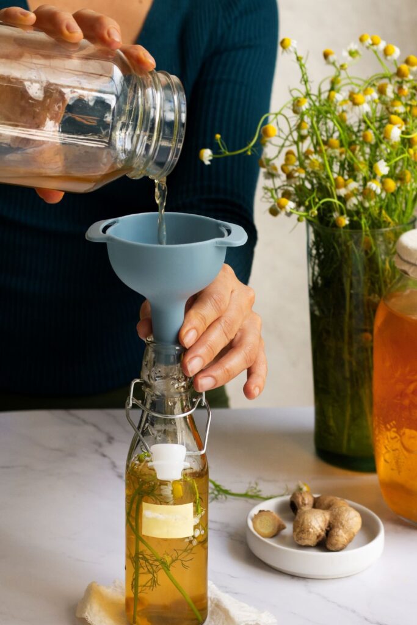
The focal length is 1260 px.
width of the blue silicone funnel at <166, 260> in scene (cm): 10.5
the white ceramic plate major axis length (cm): 11.5
length estimate for the metal wire clasp (cm): 6.9
width of the white ceramic stopper at <168, 461> (cm): 2.8
